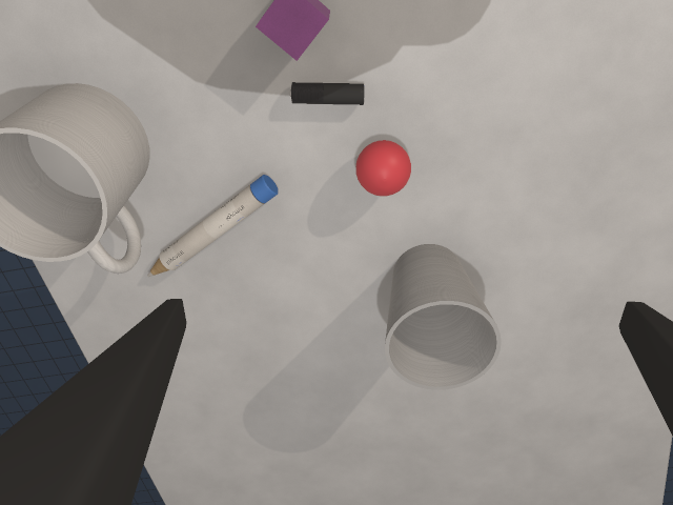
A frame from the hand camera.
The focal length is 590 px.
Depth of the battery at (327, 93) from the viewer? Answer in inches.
15.8 in
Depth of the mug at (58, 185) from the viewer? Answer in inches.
17.7 in
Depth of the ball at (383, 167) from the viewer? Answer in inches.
15.9 in
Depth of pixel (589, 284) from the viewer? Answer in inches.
19.5 in
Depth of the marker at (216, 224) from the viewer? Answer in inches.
17.8 in
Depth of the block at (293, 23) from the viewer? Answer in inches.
14.2 in
